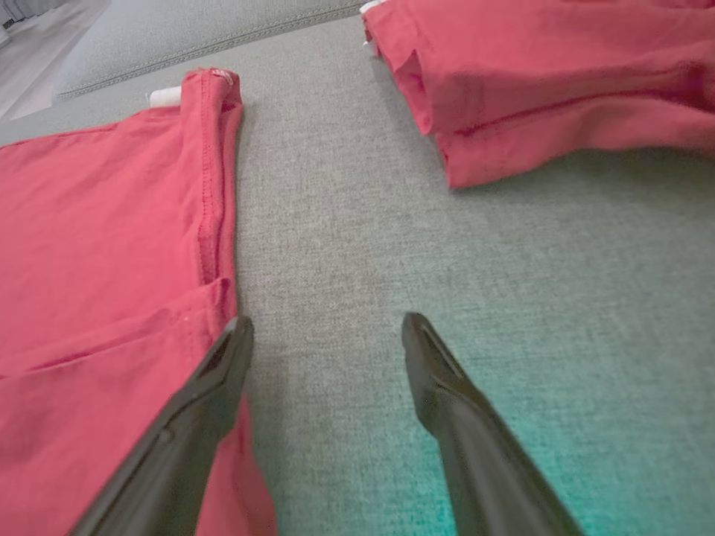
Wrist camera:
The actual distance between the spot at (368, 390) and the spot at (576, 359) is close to 58 mm.
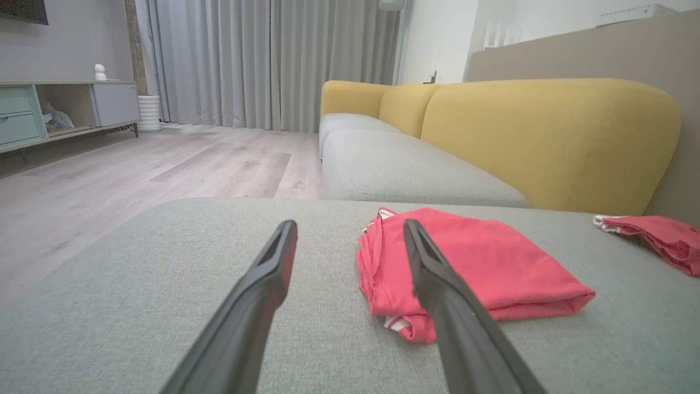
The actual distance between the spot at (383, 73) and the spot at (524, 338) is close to 3780 mm.
